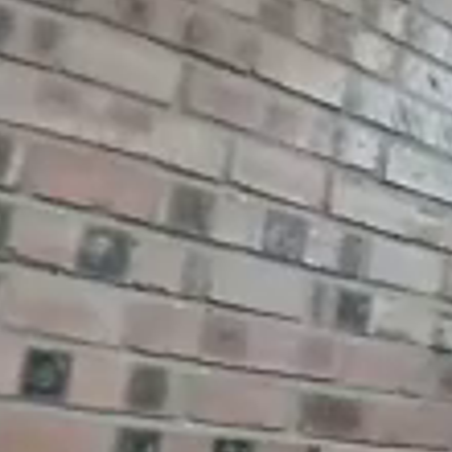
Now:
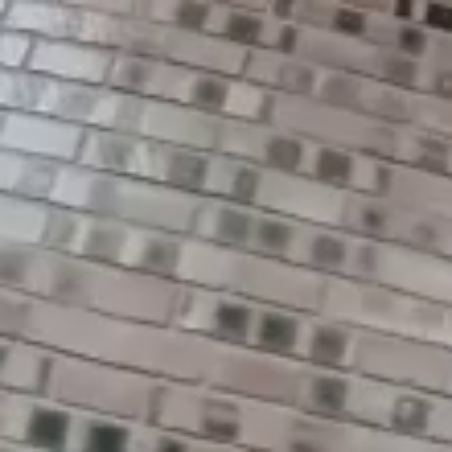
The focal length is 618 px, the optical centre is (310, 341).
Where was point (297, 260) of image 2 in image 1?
out of view
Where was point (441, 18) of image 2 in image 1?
out of view
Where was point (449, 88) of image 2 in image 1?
out of view
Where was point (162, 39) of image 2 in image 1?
out of view
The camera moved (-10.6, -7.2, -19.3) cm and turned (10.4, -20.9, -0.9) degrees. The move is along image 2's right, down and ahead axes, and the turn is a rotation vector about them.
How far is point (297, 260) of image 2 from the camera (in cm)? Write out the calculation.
Match in image 1: out of view, so can't triangulate
Estimated depth ≈ 78.4 cm
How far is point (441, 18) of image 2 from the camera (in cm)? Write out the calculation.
Match in image 1: out of view, so can't triangulate
Estimated depth ≈ 86.9 cm
